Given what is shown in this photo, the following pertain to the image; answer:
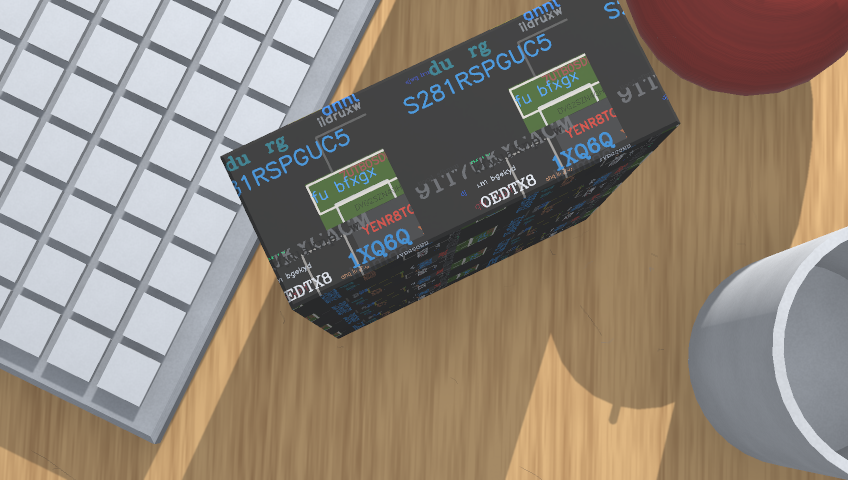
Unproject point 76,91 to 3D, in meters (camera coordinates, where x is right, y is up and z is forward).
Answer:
(-0.120, 0.051, 0.457)

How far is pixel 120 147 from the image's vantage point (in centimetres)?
45.5

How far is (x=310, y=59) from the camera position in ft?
1.514

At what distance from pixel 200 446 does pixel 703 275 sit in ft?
0.611

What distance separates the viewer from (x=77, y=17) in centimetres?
46.0

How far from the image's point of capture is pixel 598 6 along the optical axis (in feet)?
0.989

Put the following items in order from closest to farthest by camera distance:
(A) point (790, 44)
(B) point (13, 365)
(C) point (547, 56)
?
(C) point (547, 56) < (A) point (790, 44) < (B) point (13, 365)

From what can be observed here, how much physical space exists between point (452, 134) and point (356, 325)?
15.5 centimetres

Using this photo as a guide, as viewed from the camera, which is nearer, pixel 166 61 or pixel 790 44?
pixel 790 44

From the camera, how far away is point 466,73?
300 mm

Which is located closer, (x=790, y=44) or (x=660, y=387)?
(x=790, y=44)

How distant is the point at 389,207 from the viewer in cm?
29.6

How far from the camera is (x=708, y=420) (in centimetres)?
46.1

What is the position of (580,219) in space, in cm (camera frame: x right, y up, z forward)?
(5.4, 0.7, 45.3)

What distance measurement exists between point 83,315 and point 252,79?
0.325 feet

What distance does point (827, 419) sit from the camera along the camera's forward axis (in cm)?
45.8

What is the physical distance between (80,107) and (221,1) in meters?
0.061

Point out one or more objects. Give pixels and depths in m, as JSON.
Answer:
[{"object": "box", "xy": [452, 162], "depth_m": 0.297}]
